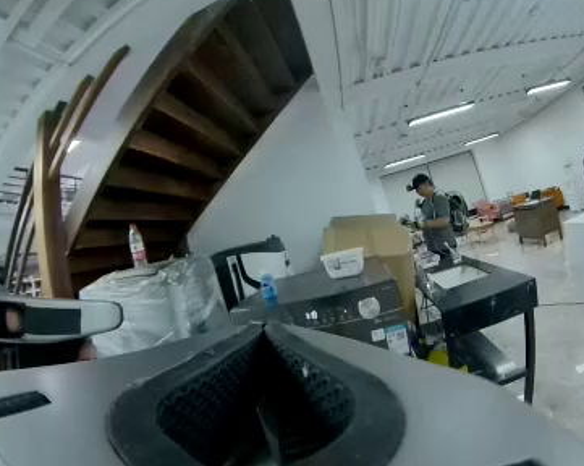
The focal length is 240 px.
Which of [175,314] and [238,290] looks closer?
[175,314]

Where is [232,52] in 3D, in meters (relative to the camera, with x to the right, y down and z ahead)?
(-0.351, -1.117, 1.237)

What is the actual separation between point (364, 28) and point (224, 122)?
153.2 centimetres

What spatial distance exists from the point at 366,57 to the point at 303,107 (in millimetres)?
910

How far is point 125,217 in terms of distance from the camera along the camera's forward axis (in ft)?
4.984

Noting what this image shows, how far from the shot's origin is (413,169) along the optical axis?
18.038ft

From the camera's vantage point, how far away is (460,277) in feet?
4.670

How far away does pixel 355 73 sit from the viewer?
2424 mm

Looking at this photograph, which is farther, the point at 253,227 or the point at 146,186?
the point at 253,227

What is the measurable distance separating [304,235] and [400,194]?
4.197 metres

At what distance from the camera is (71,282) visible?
132.5cm

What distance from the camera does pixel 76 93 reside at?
104.9 cm

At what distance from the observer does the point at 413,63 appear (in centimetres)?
239.5

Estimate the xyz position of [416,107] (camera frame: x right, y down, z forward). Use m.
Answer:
(2.167, -2.063, 3.636)

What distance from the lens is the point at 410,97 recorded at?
10.695ft

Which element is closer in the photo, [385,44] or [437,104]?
[385,44]

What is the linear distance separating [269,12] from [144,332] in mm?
2004

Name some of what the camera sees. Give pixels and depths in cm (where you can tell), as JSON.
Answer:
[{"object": "wooden staircase", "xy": [203, 102], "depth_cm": 145.1}, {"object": "cap", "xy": [421, 180]}]
